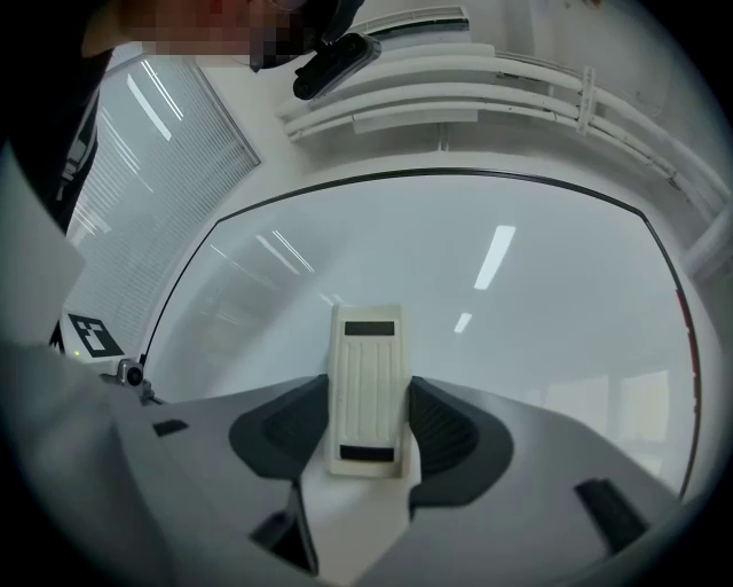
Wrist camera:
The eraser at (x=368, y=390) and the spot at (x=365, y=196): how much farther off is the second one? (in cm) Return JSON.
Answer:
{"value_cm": 16.0}
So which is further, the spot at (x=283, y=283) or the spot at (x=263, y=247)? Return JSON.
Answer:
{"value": "spot at (x=263, y=247)"}
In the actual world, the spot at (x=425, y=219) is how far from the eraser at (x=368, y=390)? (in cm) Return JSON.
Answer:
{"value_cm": 18.9}
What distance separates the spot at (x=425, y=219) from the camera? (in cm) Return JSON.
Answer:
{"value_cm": 19.3}
